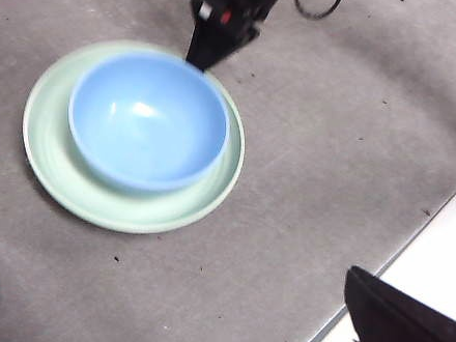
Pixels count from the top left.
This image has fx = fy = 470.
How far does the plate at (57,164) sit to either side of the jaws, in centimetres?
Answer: Left by 10.9 cm
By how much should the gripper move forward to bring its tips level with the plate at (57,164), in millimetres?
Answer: 308 mm
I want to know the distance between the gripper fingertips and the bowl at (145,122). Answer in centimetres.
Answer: 36.4 cm
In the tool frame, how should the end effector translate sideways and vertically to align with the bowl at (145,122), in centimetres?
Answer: Left by 3.0 cm, down by 5.2 cm
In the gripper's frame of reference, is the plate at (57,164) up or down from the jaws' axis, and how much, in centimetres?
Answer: Down by 7.8 cm
